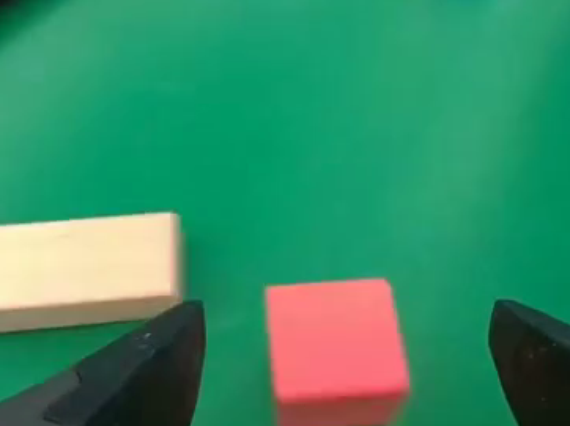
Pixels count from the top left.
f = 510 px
Query: how to center the jaws on the red cube at (339, 363)? left or right, up or down, how much
Result: left 0.1 cm and down 1.1 cm
Query: Looking at the gripper, is the tan block at (81, 271) off to its left or its right?
Result: left
Query: Distance from the jaw tips to the tan block at (81, 271) along the approach axis?
Result: approx. 3.7 cm
